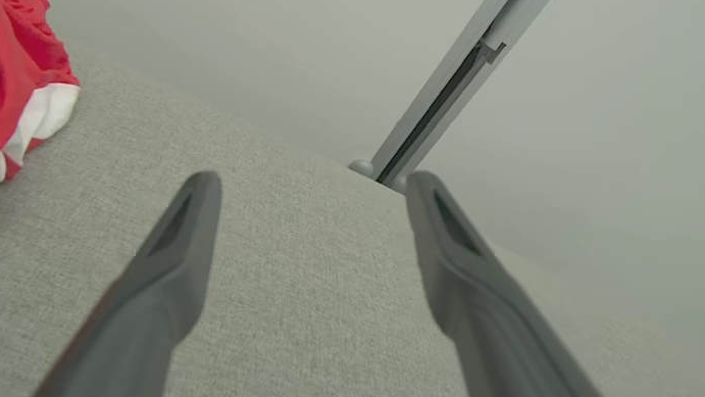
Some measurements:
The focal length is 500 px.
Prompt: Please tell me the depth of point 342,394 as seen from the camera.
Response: Depth: 26.2 cm.

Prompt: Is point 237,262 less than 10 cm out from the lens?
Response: No.

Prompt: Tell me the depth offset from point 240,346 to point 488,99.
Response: 50.6 cm more distance.

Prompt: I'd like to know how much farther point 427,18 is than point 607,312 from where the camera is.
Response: Roughly 13.2 cm farther from the camera.

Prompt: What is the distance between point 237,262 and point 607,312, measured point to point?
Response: About 42.2 cm, straight-line.

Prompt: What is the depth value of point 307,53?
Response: Looks like 68.8 cm.

